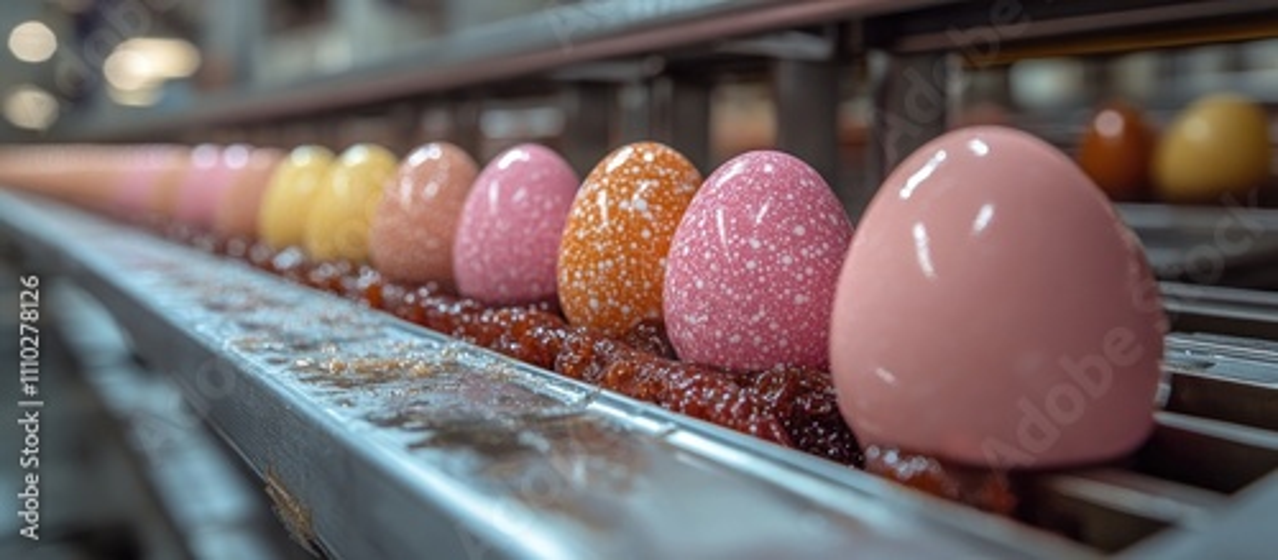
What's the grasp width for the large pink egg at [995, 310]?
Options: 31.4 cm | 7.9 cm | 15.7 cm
7.9 cm
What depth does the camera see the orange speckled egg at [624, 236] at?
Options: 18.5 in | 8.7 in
18.5 in
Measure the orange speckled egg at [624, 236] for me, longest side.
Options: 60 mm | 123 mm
60 mm
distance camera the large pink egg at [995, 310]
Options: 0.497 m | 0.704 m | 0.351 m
0.351 m
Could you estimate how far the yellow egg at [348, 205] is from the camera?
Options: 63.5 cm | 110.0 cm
63.5 cm
